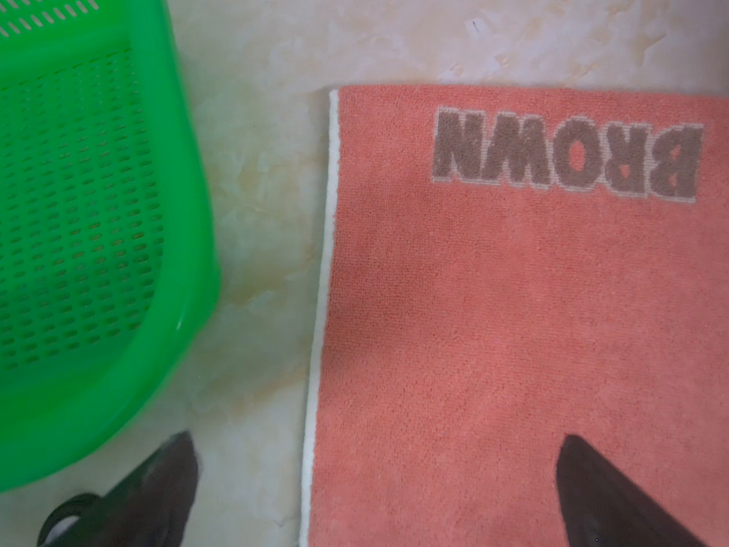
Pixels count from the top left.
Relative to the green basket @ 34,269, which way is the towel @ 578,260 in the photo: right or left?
right
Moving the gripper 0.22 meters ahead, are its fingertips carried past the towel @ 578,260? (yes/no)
yes
